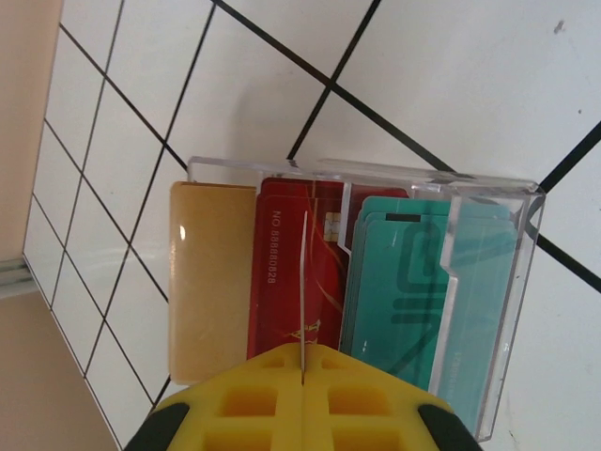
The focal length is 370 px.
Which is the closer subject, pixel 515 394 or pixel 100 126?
pixel 515 394

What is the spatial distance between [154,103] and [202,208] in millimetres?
163

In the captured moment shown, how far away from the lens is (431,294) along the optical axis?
0.398 ft

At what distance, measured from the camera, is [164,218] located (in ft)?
0.900

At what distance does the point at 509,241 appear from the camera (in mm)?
129

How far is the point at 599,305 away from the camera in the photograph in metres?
0.124

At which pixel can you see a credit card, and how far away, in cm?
[282, 282], 13.5 cm

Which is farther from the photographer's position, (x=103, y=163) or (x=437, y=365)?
(x=103, y=163)

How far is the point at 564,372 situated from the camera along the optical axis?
0.432 ft

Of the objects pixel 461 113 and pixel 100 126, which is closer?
pixel 461 113

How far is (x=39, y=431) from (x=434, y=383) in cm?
47.1

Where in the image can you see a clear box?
(521, 282)

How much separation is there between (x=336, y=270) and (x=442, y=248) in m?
0.036

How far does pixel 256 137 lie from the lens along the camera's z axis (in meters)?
0.209

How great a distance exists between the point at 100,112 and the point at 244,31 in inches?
7.00

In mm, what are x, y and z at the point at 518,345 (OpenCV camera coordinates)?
(83, 45, 139)

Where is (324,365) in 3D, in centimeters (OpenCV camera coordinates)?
(0.6, 3.0, 8.1)

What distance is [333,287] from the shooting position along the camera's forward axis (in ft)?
0.434

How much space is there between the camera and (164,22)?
24.8cm
